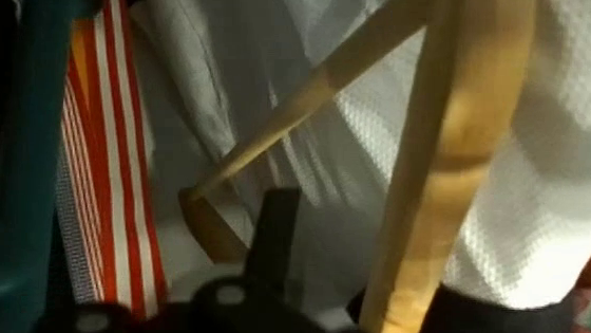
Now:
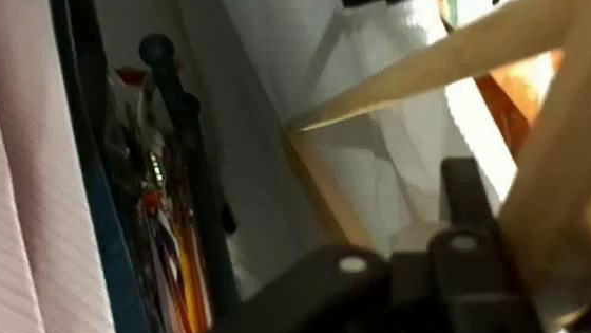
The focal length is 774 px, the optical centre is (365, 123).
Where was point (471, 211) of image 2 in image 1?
on the gripper
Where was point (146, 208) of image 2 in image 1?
out of view
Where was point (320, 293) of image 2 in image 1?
on the gripper
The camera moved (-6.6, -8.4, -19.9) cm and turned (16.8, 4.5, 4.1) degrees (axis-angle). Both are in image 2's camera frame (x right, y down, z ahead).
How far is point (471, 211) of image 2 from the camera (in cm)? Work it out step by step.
Match in image 1: it moves with the camera, so can't triangulate
Estimated depth ≈ 14.2 cm
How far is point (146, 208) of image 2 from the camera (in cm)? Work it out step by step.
Match in image 1: out of view, so can't triangulate
Estimated depth ≈ 67.6 cm
